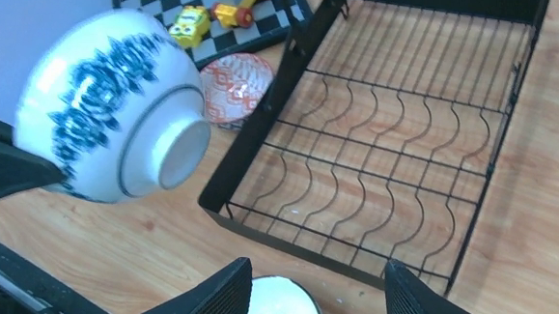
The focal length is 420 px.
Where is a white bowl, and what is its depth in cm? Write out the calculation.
Location: (110, 121)
Endpoints: (53, 161), (189, 58)
Span in the image = √((189 − 53)² + (161 − 58)²) = 171 px
Real span ≈ 9.0 cm
Distance = focal length × real span / span in the image = 420 × 9.0 / 171 = 22.1 cm
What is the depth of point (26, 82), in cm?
71.5
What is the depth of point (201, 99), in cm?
24.3
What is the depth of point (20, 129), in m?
0.199
